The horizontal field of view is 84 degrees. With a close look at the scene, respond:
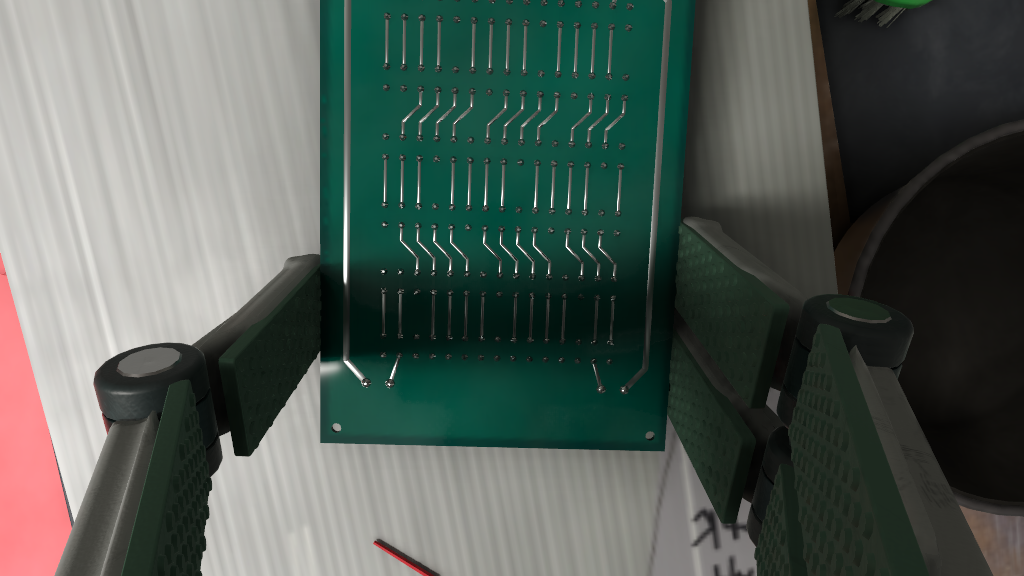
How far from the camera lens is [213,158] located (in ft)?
0.640

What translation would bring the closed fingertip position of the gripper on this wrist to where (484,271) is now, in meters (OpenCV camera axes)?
(-0.004, -0.015, 0.001)

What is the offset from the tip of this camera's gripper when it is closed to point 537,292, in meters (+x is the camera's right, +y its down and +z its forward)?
(0.012, -0.009, 0.002)

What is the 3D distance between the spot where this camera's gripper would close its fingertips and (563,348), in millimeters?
23

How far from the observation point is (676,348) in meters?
0.178

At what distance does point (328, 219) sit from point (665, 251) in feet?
0.340

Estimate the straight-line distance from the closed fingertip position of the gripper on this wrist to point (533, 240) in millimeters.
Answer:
27

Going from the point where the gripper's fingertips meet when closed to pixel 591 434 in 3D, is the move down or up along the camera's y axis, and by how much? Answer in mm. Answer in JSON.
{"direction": "down", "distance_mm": 37}

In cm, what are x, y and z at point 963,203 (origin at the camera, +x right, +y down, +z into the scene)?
(23.0, -4.3, 29.1)

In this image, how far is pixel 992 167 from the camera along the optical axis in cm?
27.3

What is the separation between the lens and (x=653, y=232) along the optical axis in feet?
0.578

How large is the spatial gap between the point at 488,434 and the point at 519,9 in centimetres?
13.0

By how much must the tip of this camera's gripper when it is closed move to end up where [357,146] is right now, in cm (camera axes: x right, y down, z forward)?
(-4.2, -5.2, -0.4)

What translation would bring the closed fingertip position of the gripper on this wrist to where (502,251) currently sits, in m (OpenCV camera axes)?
(0.001, -0.021, 0.000)

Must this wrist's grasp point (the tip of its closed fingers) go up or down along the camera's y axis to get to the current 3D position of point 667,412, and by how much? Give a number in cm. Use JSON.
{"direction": "down", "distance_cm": 3.0}

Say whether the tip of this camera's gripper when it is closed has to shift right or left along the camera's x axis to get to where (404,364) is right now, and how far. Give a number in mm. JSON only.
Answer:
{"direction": "left", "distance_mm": 30}

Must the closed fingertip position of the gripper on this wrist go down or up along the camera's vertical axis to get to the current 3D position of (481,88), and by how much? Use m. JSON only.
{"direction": "up", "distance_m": 0.069}

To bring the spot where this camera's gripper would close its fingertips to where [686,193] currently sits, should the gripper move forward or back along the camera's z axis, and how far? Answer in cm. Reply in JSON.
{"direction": "forward", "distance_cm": 2.5}

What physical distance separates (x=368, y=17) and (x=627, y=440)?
0.151m

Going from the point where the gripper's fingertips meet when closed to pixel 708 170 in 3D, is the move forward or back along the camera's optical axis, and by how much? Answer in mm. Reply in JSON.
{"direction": "forward", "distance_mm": 24}
